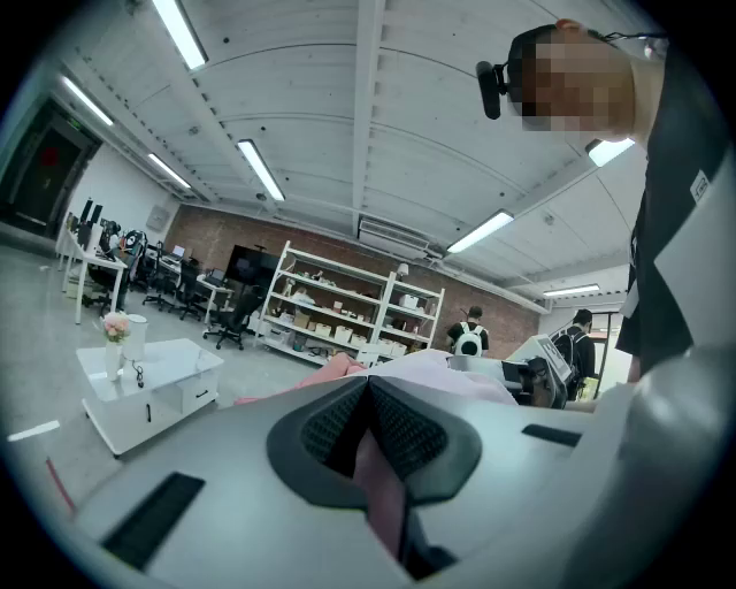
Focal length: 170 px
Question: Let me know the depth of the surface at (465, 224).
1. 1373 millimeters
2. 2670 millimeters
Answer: 2

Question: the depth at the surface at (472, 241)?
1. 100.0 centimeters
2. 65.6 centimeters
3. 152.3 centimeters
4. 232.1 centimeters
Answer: 4

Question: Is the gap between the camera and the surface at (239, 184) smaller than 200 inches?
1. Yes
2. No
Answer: 1

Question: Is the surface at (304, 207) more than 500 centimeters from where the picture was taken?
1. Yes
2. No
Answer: 2

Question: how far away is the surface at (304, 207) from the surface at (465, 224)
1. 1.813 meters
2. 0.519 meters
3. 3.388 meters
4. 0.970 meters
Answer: 3

